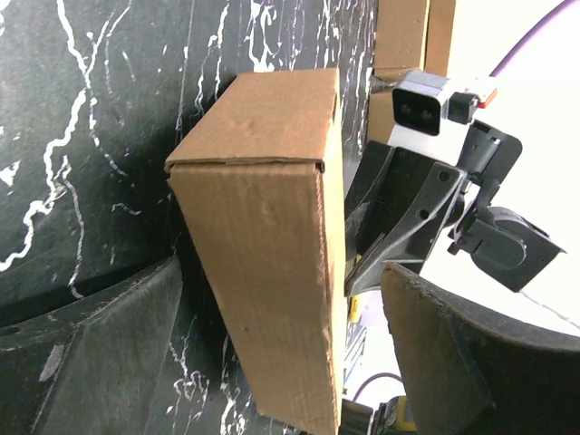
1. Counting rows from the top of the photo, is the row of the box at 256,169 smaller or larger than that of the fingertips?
smaller
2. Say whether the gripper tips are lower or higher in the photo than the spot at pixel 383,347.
higher
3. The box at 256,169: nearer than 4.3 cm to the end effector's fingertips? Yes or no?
no
